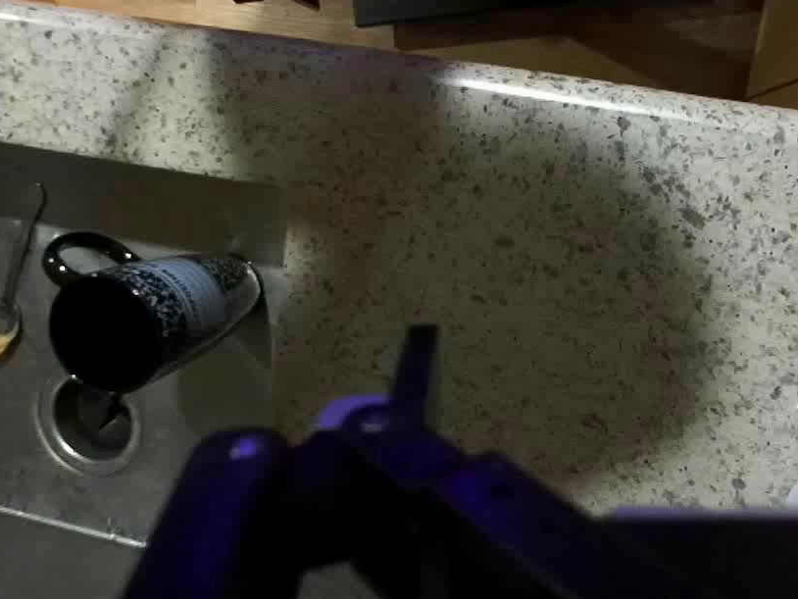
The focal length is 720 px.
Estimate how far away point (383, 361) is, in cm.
45.8
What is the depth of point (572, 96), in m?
0.414
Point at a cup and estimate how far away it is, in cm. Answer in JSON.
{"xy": [144, 312], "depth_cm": 48.4}
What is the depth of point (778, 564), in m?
0.087
